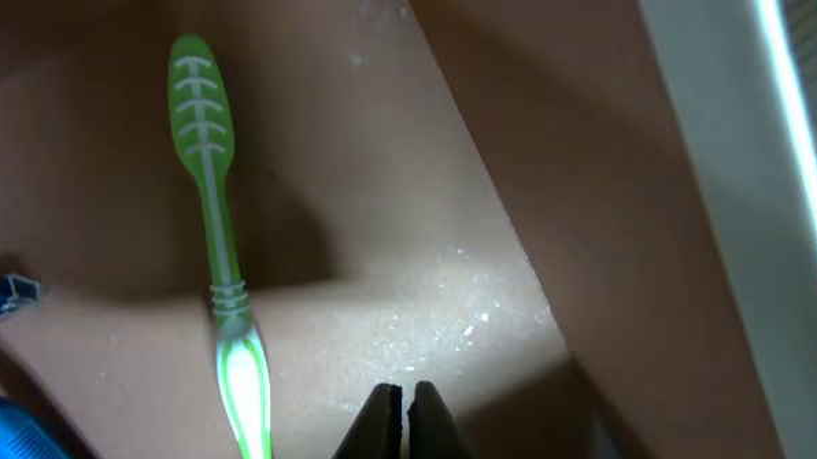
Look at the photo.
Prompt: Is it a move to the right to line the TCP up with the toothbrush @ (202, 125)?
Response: no

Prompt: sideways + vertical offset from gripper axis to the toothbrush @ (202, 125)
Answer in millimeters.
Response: 42 mm left, 53 mm up

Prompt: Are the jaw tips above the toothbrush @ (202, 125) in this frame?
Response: no

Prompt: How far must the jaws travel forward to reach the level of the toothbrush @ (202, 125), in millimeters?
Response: 30 mm

